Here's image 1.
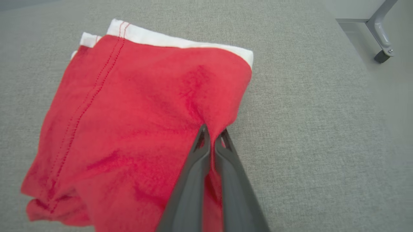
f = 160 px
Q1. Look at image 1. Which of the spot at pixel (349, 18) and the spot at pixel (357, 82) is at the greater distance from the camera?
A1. the spot at pixel (349, 18)

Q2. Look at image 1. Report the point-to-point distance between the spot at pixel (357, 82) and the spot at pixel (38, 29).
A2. 18.0 inches

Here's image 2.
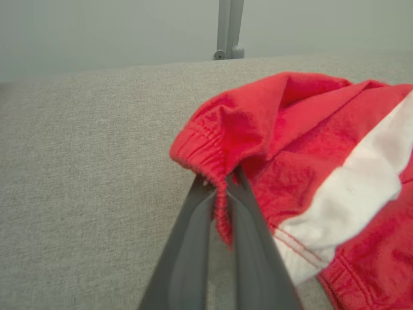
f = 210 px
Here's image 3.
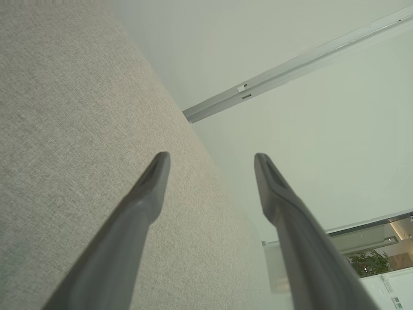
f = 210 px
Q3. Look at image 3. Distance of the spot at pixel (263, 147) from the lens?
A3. 35.8 inches

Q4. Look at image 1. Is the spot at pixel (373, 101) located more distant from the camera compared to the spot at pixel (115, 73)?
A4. yes

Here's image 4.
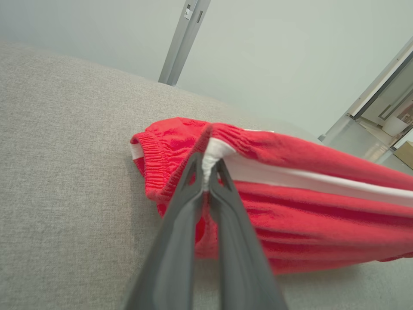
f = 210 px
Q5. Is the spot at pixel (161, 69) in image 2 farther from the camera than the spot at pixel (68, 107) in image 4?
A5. yes

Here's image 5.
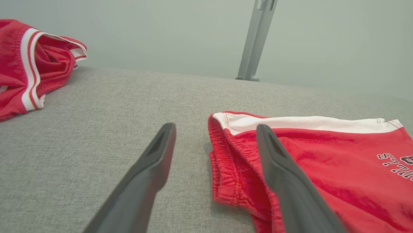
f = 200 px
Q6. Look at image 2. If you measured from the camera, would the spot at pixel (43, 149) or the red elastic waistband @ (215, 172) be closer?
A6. the red elastic waistband @ (215, 172)

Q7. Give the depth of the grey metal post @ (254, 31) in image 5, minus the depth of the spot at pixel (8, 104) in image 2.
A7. 17.0 inches

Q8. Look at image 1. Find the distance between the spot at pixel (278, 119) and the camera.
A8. 6.4 inches

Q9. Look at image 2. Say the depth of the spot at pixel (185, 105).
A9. 9.1 inches

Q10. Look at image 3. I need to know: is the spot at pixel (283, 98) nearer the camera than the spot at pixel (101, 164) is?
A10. no

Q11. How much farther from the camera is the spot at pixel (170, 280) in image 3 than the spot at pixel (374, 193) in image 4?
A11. 4.5 inches

